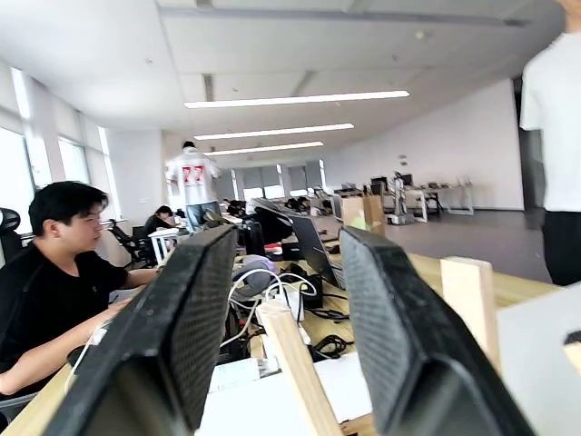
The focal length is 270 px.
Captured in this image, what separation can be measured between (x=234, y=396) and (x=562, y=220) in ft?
3.926

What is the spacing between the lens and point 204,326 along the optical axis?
6.9 centimetres

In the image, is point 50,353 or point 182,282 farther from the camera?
point 50,353

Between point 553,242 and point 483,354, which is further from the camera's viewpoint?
point 553,242

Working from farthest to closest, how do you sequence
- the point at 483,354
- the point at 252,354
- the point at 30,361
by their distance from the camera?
the point at 30,361
the point at 252,354
the point at 483,354

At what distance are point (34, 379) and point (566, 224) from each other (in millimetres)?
1760

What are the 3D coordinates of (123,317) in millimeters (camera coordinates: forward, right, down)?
(58, -35, 19)

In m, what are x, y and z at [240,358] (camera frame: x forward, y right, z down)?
(0.556, -0.098, 0.269)

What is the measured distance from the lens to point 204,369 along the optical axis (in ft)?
0.232

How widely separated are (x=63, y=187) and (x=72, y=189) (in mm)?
28

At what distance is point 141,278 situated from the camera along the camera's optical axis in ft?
4.190

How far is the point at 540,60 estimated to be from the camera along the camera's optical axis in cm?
92.7

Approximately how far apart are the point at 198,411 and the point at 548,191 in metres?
1.316

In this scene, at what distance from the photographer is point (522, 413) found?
0.043m

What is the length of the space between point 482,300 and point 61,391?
2.433ft

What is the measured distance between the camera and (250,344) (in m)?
0.606

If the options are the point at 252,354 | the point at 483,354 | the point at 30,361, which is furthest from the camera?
the point at 30,361

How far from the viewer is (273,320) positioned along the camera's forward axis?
0.586 feet

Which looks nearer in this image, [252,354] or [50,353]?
[252,354]

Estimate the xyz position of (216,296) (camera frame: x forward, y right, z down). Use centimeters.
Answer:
(7.7, -2.0, 2.0)

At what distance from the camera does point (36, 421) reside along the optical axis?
18.00 inches

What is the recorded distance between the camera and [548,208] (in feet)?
3.213

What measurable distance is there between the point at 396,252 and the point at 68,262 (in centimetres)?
121.4
